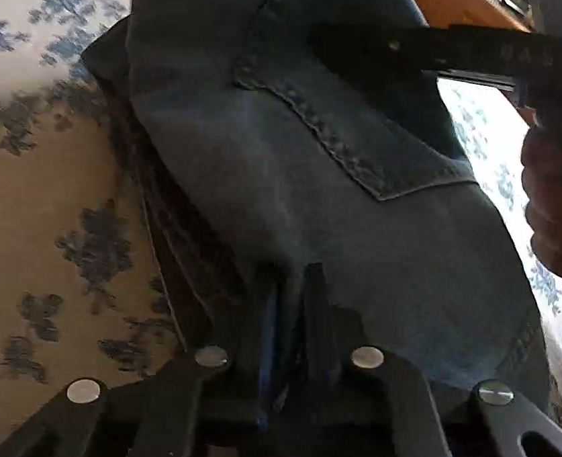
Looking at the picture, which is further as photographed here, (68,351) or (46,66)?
(46,66)

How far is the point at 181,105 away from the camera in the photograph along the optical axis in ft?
0.488

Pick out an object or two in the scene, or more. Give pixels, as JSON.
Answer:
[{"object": "jeans", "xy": [301, 101]}]

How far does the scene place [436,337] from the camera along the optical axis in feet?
0.448

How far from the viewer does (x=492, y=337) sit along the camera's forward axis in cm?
14.2

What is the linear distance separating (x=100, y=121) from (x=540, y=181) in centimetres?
21.8

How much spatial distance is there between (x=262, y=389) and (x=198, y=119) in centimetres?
10.1

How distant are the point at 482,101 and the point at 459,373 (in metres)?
0.410

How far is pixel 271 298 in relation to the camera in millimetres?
104

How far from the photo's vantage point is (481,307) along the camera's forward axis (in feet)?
0.484

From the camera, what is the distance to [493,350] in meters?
0.139

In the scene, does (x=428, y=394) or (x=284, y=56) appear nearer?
(x=428, y=394)

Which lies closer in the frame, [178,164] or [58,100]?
[178,164]

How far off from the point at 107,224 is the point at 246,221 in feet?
0.247

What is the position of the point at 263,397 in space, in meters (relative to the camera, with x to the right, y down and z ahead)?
(-0.003, 0.032, 0.076)

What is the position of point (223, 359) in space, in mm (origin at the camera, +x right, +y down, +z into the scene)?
(-12, 27, 83)

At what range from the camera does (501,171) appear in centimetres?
35.2

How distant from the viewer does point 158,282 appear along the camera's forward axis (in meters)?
0.167
